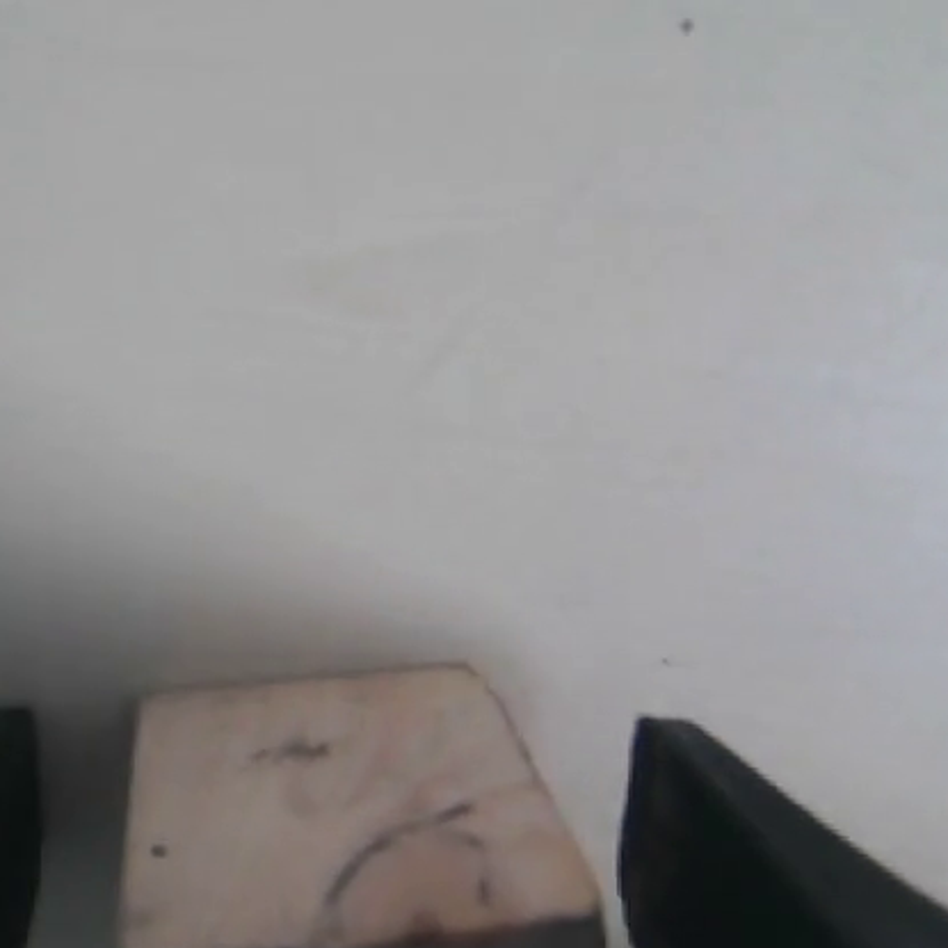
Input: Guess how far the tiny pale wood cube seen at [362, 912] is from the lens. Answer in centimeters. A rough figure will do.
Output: 9 cm
